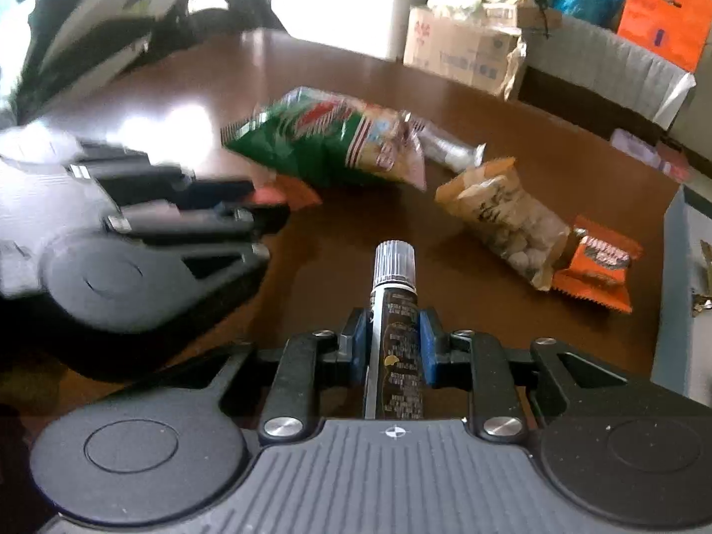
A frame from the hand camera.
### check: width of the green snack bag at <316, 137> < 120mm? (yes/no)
Yes

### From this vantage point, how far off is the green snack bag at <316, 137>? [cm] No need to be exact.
23

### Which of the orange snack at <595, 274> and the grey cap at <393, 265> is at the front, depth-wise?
grey cap

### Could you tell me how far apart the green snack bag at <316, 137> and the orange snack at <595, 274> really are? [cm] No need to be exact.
20

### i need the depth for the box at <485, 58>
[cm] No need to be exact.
132

